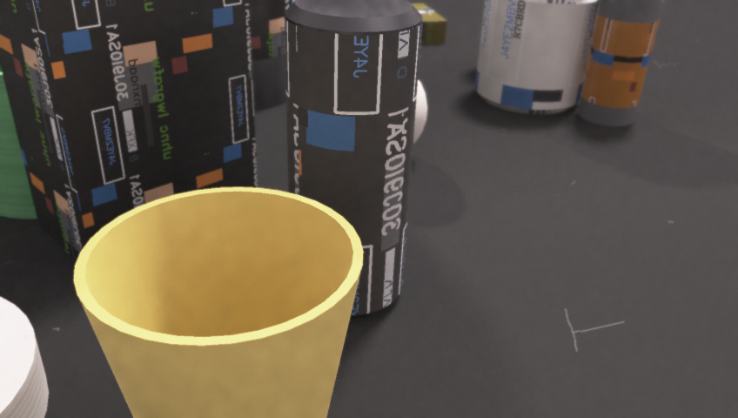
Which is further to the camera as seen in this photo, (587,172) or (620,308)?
(587,172)

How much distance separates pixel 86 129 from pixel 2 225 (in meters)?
0.11

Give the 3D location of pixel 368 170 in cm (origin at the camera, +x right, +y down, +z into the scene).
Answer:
(0.0, -1.5, 25.9)

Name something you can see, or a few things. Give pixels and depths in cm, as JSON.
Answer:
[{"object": "cup", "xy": [223, 291], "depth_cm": 24.5}]

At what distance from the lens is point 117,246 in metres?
0.21

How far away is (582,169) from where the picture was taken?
44.6cm

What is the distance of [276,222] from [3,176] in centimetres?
19.9

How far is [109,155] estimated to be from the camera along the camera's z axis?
0.978 feet

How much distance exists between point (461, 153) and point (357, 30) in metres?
0.24

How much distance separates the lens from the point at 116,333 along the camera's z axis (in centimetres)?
16.9

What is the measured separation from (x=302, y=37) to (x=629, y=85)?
0.34 m

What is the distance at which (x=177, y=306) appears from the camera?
9.35 inches

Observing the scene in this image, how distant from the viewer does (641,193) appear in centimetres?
41.8

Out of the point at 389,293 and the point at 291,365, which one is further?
the point at 389,293

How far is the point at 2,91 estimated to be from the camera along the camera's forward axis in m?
0.33

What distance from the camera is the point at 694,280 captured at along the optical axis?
33.6 centimetres

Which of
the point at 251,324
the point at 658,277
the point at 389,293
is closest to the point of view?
the point at 251,324

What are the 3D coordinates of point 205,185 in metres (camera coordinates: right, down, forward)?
(-0.085, -0.012, 0.344)
